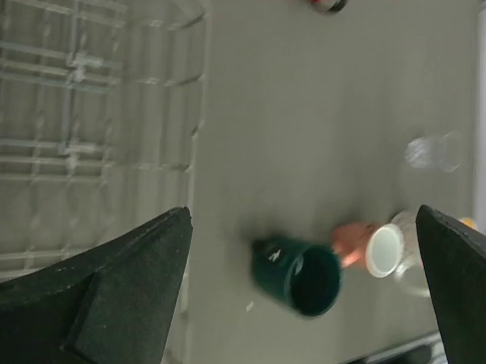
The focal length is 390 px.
Seen through the front of a slide of this image, which side holds the pink mug at (372, 247), left or right?
right

Which way should the gripper move sideways to back away from the pink mug at (372, 247), left or right, from the camera's view?
left

Does the dish rack at (90, 31) appear somewhere other than right of the photo's centre?
yes

